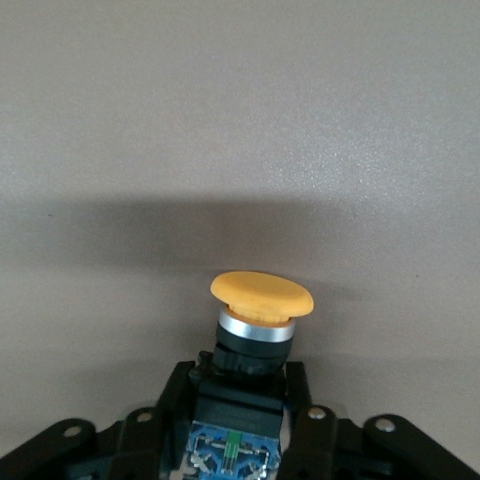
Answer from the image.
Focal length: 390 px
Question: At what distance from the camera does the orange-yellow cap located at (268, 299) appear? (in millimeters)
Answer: 139 mm.

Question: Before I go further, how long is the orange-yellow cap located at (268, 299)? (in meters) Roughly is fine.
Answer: 0.04 m.

